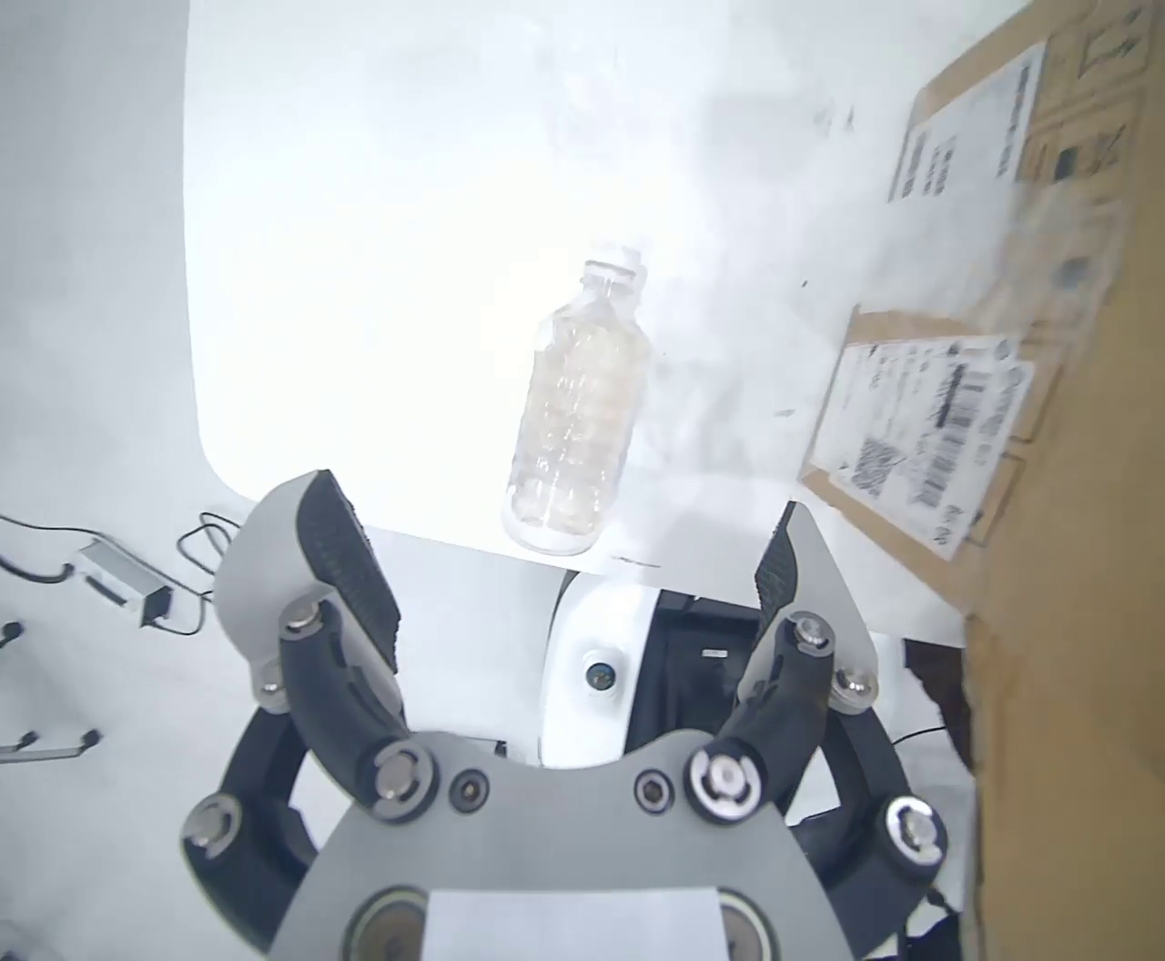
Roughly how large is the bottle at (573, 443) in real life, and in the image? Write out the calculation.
True size ≈ 21.4 cm
Edge pixels: (552, 553), (613, 247)
Size in the image = √((613 − 552)² + (553 − 247)²) = 312 px
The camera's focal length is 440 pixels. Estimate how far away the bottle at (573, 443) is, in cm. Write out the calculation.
Depth = focal length × true size ÷ size in the image = 440 × 21.4 ÷ 312 = 30.2 cm
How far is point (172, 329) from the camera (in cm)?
96.7
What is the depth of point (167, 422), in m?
1.025
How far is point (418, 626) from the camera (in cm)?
112.0
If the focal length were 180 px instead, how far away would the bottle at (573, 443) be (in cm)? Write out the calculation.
Depth = focal length × true size ÷ size in the image = 180 × 21.4 ÷ 312 = 12.3 cm
